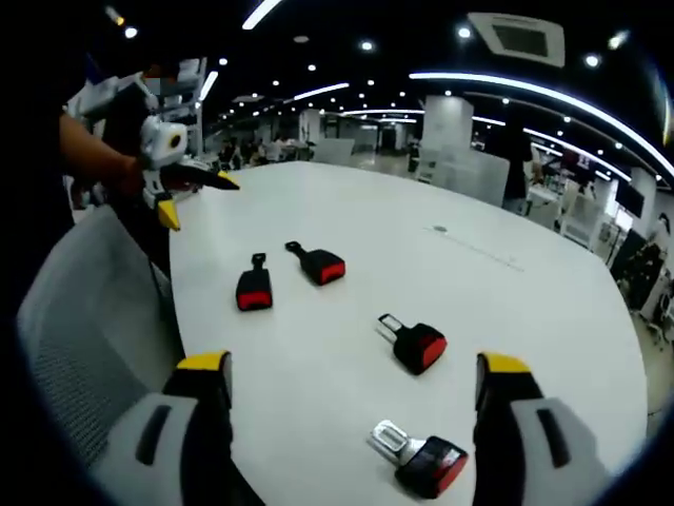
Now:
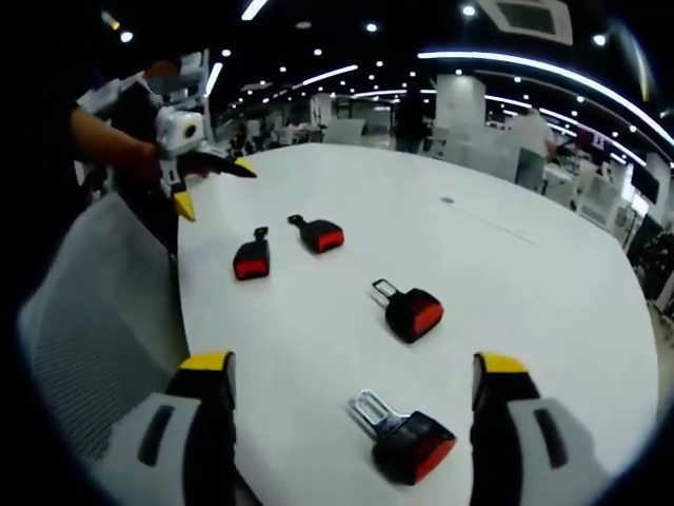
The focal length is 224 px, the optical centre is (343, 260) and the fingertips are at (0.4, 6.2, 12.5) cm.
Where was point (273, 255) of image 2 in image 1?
[274, 285]
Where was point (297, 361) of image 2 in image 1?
[311, 396]
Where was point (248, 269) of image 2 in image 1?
[251, 300]
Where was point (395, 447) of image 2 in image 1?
[416, 469]
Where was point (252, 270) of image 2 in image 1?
[255, 301]
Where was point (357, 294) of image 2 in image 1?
[363, 329]
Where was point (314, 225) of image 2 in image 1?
[315, 254]
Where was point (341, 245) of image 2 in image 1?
[343, 276]
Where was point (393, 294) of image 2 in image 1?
[399, 329]
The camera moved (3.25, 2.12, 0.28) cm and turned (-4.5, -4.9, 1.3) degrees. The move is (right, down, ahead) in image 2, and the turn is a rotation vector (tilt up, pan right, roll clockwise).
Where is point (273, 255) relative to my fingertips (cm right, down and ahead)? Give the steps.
Match in image 1: (274, 285)
Lens distortion: small
Corrected for the turn = (274, 285) rotated by (4.5, 4.9, -1.3) degrees = (295, 268)
Parallax in x = 295 − 273 = 22 px
Pixels from centre = 295 − 343 = -48 px
Depth = (focal length × move right − pixels from centre × move ahead) / parallax = (224 × 3.25 − (-48) × 0.28) / 22 = (728 − (-13.44)) / 22 = 741.44 / 22 = 33.7 cm
Right of the camera ≈ -11.0 cm
Down from the camera ≈ -0.7 cm
Offset = (right, down, depth) − fingertips = (-11.0, -0.7, 33.7) − (0.4, 6.2, 12.5) = (-11.4, -6.9, 21.2) cm
Would the fingertips close on that exact spot? no
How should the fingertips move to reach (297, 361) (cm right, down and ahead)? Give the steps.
Match in image 1: (311, 396)
Lens distortion: large, but it has little effect on this depth
Corrected for the turn = (311, 396) rotated by (4.5, 4.9, -1.3) degrees = (334, 372)
Parallax in x = 334 − 297 = 37 px
Pixels from centre = 334 − 343 = -9 px
Depth = (focal length × move right − pixels from centre × move ahead) / parallax = (224 × 3.25 − (-9) × 0.28) / 37 = (728 − (-2.52)) / 37 = 730.52 / 37 = 19.7 cm
Right of the camera ≈ -4.5 cm
Down from the camera ≈ 9.8 cm
Offset = (right, down, depth) − fingertips = (-4.5, 9.8, 19.7) − (0.4, 6.2, 12.5) = (-4.9, 3.6, 7.2) cm
Would the fingertips close on that exact spot? no
